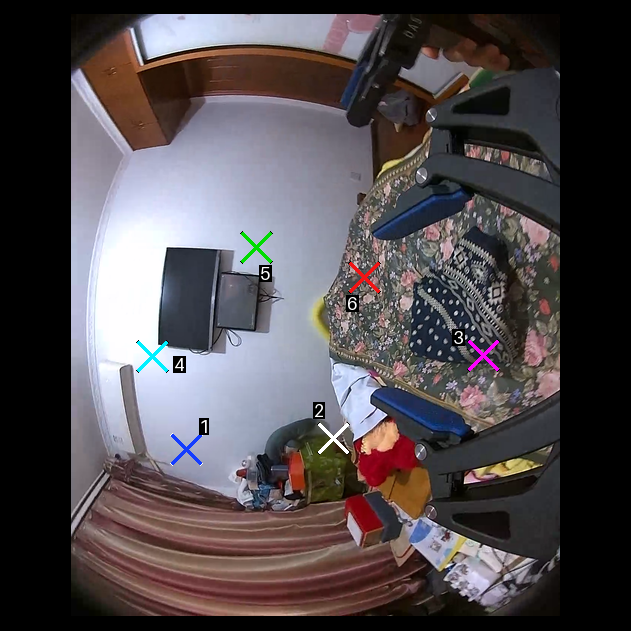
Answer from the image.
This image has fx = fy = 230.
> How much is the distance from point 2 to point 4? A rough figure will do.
1.6 m.
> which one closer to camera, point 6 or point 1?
Point 6.
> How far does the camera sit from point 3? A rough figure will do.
0.3 m.
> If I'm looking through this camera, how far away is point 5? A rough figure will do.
1.7 m.
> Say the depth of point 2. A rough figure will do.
1.7 m.
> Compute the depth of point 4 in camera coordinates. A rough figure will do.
1.5 m.
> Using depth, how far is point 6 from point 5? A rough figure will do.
1.1 m.
